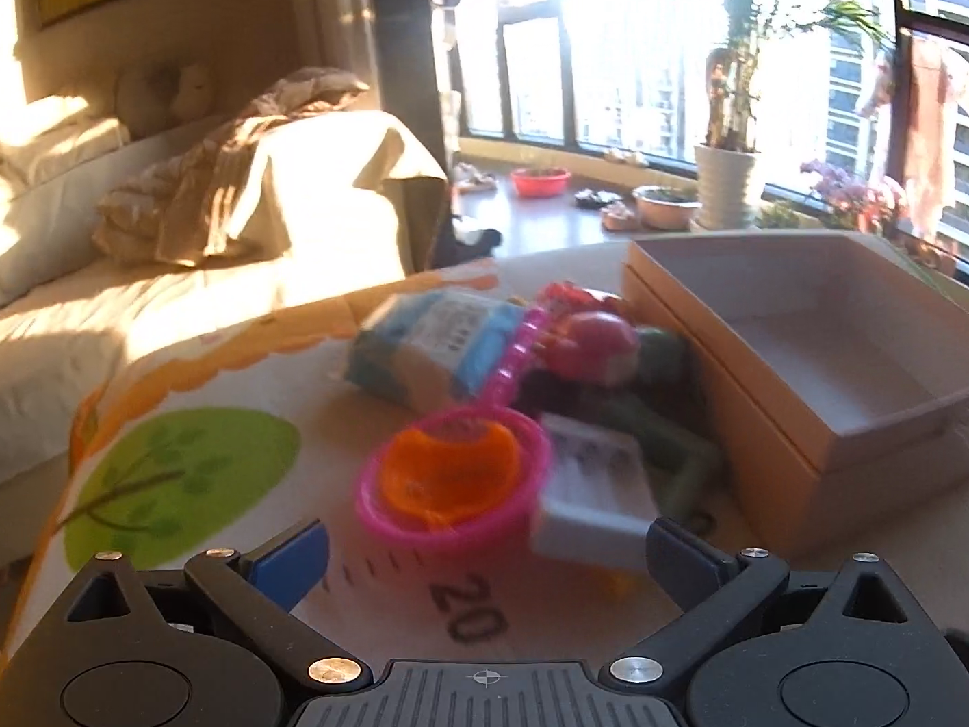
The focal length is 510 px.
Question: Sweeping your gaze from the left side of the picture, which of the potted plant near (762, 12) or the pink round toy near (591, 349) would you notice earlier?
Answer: the pink round toy

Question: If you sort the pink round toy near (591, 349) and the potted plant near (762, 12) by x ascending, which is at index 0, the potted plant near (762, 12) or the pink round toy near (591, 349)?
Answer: the pink round toy

